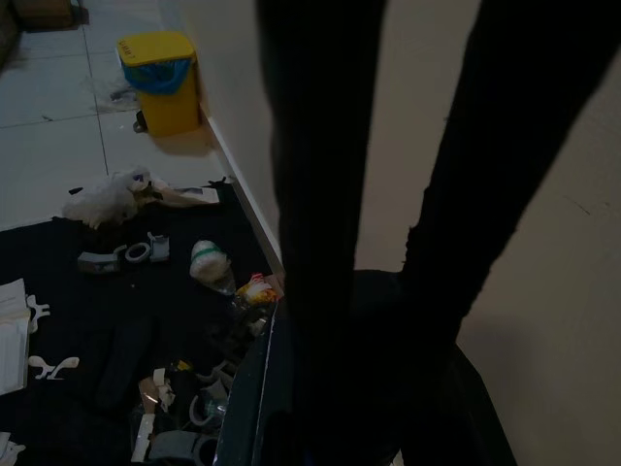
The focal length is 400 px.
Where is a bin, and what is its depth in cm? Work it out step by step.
Position in the image: (158, 73)
Opposite edges: (136, 88), (194, 75)
Size in the image = sqrt((194 - 136)**2 + (88 - 75)**2) = 59 px
True size ~ 10.7 cm
Distance = focal length * true size / size in the image = 400 * 10.7 / 59 = 72.5 cm
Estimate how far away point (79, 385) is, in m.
0.425
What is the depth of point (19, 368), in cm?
43.3
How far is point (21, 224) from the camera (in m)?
0.584
